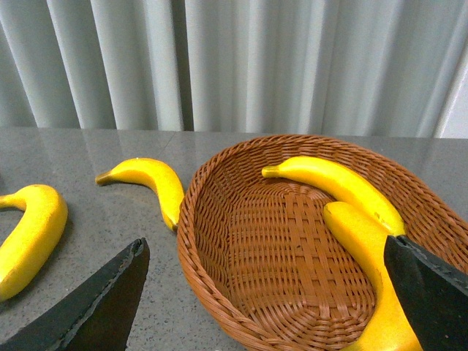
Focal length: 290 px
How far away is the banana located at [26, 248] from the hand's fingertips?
27.3 centimetres
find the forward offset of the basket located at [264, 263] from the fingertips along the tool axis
13.0 centimetres
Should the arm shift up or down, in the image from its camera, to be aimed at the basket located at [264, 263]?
down
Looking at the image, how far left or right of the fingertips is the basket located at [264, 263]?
right: 2.0 centimetres
